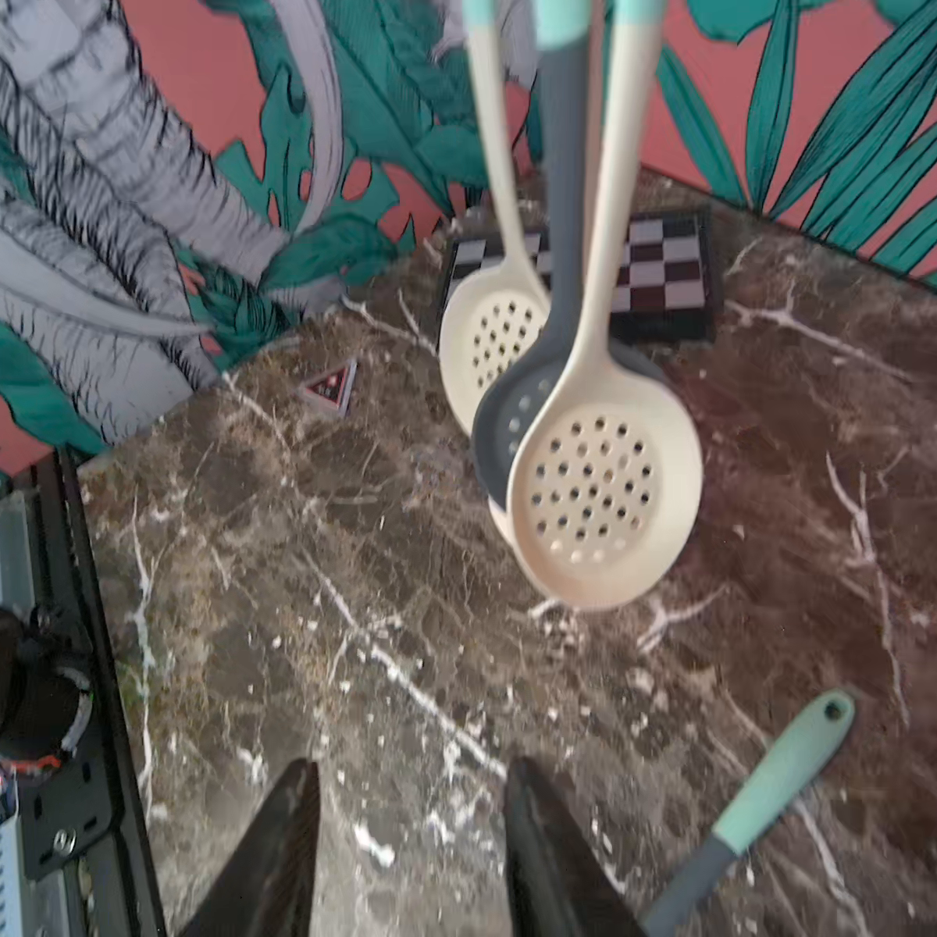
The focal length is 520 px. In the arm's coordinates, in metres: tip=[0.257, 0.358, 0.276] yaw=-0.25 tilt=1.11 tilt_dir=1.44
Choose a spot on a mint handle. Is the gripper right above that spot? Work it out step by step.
Mint handle: pixel (781, 777)
Where the gripper would land: (517, 860)
Error right in the image ≈ 0.144 m
Error up in the image ≈ 0.033 m
Image right, in the arm's axes = (cos(yaw), sin(yaw)) = (cos(-0.25), sin(-0.25)) = (0.969, -0.247)
Image up, in the arm's axes = (-sin(yaw), cos(yaw)) = (0.247, 0.969)
Move = error right · image right + error up · image up = 0.144 · (0.969, -0.247) + 0.033 · (0.247, 0.969) = (0.148, -0.004) m
Target = tip + move = (0.257, 0.358) + (0.148, -0.004) = (0.405, 0.354) m
Length of the move = √(0.148² + (-0.004)²) = 0.148 m
Lined up (within 0.02 m)? 0.148 ≥ 0.02, so no
